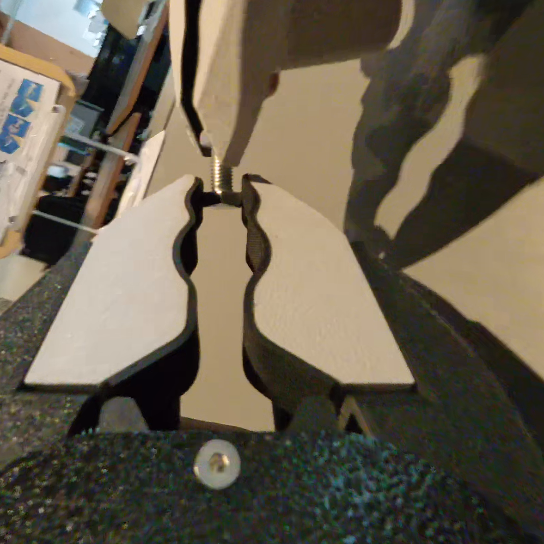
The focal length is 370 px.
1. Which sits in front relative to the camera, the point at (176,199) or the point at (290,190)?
The point at (176,199).
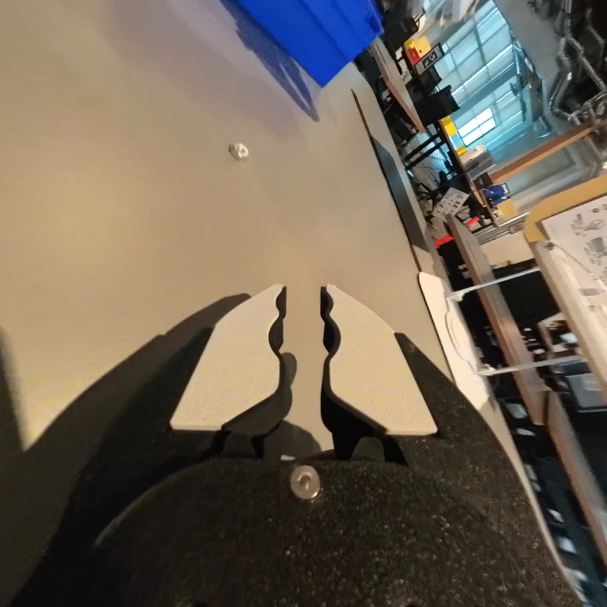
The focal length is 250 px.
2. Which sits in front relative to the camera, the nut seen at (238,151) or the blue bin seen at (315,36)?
The nut.
